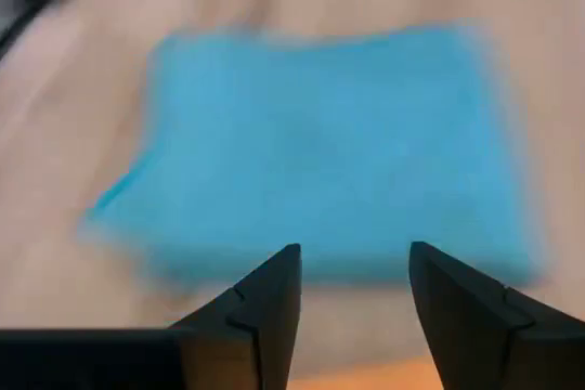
Edge to edge, how wide is the blue towel?
Options: 62 centimeters | 36 centimeters | 21 centimeters | 12 centimeters

21 centimeters

What's the depth of the blue towel in this frame?
Options: 38 centimeters | 20 centimeters

20 centimeters

